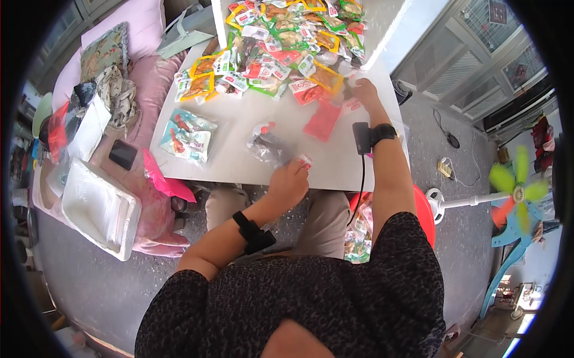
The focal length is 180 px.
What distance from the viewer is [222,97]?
0.46 m

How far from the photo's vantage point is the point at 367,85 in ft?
1.29

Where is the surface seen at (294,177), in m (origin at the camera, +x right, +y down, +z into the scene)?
(0.011, -0.004, 0.363)

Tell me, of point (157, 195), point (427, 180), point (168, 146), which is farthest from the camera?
point (427, 180)

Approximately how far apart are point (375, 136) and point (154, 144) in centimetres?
57.8

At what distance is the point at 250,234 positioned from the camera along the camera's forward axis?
0.36 meters

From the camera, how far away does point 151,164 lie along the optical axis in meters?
0.41

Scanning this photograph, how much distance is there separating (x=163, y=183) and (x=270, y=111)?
351mm

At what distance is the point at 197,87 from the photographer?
0.45 m

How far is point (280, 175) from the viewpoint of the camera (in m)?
0.38

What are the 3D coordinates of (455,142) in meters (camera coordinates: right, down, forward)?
(1.543, -0.343, 1.129)

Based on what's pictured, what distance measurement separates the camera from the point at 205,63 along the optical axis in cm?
44.2

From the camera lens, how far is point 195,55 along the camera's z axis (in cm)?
47.5

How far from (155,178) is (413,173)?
1.36m

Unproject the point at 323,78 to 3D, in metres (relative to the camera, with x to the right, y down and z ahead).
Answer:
(0.106, -0.302, 0.482)

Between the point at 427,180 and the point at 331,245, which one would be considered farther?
the point at 427,180

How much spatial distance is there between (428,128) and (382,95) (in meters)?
1.03

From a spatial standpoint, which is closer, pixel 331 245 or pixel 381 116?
pixel 381 116

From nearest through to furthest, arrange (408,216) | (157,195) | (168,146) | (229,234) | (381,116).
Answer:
(408,216)
(229,234)
(381,116)
(168,146)
(157,195)

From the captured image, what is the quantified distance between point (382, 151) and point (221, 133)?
0.38 m

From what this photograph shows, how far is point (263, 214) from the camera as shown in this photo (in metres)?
0.36

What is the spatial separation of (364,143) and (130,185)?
69.5 cm

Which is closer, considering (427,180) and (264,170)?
(264,170)
